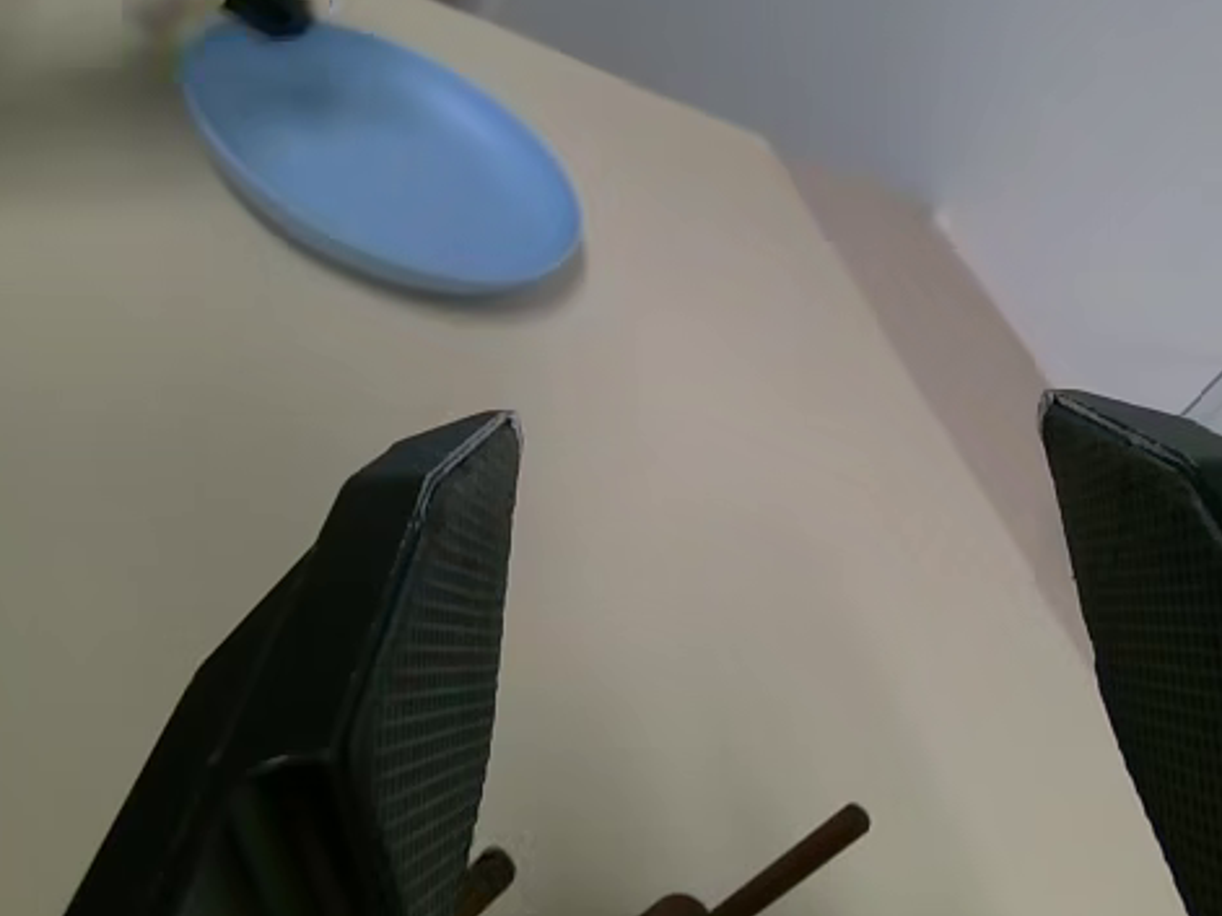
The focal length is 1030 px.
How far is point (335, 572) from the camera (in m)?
0.068
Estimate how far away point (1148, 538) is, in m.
0.080
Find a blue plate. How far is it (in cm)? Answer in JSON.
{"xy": [463, 206], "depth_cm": 50.0}
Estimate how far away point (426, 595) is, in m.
0.071
